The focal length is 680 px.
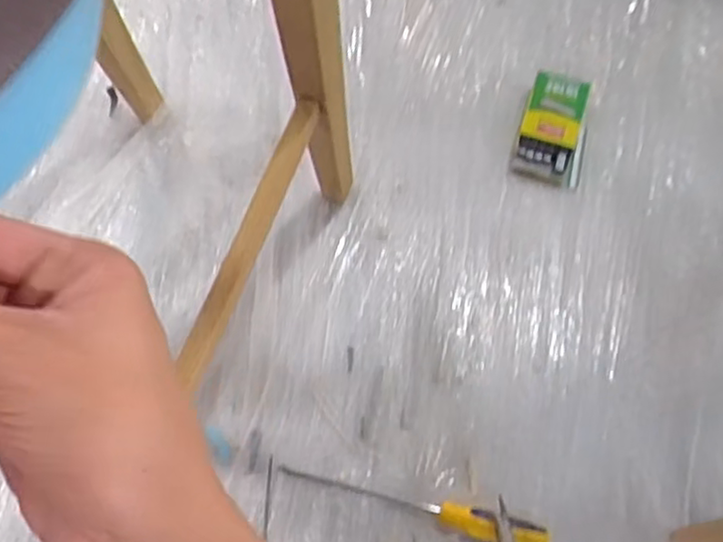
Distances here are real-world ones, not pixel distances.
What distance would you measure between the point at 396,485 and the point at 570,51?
654 millimetres

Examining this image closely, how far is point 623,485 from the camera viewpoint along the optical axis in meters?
0.74

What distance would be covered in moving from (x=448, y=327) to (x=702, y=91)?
0.51 metres

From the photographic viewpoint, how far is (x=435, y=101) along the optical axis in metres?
0.96

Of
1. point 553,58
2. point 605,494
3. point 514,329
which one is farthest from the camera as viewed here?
point 553,58

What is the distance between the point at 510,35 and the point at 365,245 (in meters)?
0.40

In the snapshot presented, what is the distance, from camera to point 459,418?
77.2 centimetres

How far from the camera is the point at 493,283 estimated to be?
2.766ft

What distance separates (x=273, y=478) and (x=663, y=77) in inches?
29.95

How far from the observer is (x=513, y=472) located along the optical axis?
752mm

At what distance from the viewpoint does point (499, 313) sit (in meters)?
0.83

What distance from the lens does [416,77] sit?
974mm

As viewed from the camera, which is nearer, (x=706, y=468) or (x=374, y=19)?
(x=706, y=468)

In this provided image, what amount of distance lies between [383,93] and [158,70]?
31.8cm

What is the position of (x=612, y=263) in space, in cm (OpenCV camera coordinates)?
(31.3, -1.0, 85.3)

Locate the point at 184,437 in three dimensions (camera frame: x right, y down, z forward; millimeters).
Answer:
(-54, 51, 211)

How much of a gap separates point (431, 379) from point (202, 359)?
0.32 meters

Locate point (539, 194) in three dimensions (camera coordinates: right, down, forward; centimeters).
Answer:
(23.5, -10.1, 90.2)

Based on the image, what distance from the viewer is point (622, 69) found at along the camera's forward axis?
0.98 meters

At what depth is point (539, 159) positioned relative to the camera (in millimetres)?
909

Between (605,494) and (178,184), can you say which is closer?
(605,494)

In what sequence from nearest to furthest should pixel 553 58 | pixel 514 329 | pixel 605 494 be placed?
pixel 605 494, pixel 514 329, pixel 553 58

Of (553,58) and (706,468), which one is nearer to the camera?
(706,468)
